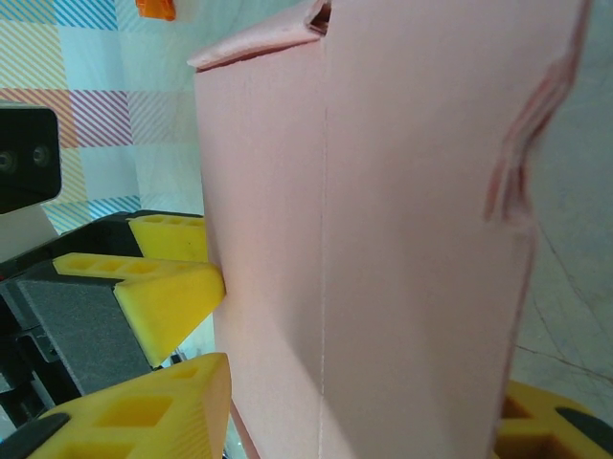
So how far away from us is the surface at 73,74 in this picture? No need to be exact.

approximately 57 cm

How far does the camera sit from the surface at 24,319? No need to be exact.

approximately 14 cm

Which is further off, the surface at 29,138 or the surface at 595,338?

the surface at 29,138

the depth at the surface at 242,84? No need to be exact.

approximately 11 cm

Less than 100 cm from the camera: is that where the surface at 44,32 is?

yes

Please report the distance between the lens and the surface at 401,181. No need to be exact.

approximately 6 cm

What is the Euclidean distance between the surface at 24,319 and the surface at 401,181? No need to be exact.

approximately 15 cm

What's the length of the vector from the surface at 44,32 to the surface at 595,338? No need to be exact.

approximately 70 cm

